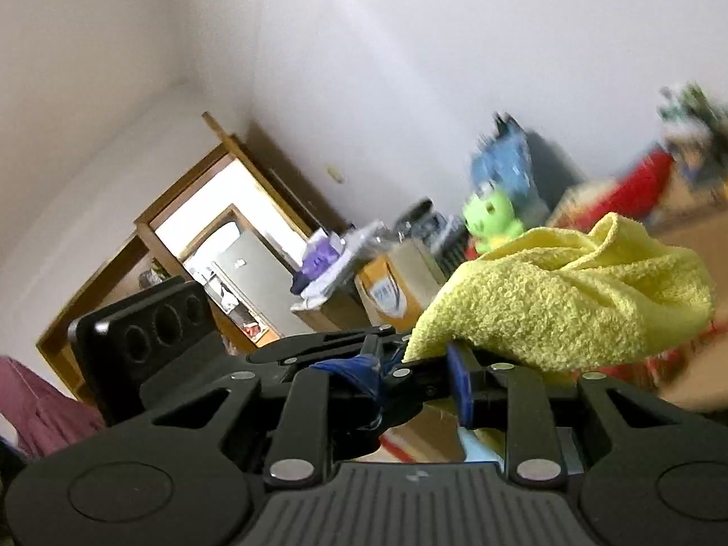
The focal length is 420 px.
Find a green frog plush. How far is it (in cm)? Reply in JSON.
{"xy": [489, 214], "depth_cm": 81.7}
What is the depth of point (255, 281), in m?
3.75
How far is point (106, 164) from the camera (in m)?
2.13
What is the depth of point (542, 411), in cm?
7.1
